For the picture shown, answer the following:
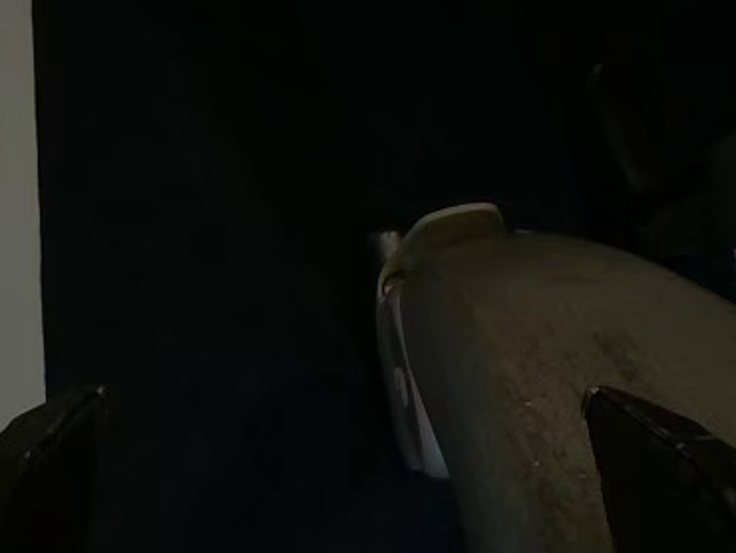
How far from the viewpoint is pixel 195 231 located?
1.932 ft

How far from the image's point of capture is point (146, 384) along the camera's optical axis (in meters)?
0.578

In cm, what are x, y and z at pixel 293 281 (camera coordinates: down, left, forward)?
(0.4, 5.5, 59.9)

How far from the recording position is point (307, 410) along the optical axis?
597mm

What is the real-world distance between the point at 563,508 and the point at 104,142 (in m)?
0.524

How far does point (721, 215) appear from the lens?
0.503 meters

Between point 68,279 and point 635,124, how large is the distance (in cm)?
44.2

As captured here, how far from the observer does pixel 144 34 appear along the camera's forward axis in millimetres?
586

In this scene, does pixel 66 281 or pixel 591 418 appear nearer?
pixel 591 418

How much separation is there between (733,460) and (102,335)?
0.543 m

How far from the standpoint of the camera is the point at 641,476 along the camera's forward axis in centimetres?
9.6

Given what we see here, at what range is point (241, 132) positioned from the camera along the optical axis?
598mm

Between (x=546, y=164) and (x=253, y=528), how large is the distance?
35.7 cm

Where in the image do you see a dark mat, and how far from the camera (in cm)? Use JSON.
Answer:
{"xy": [247, 140], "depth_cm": 59.8}

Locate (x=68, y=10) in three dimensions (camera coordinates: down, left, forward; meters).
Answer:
(-0.195, 0.219, 0.578)

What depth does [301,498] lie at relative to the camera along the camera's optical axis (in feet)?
1.949
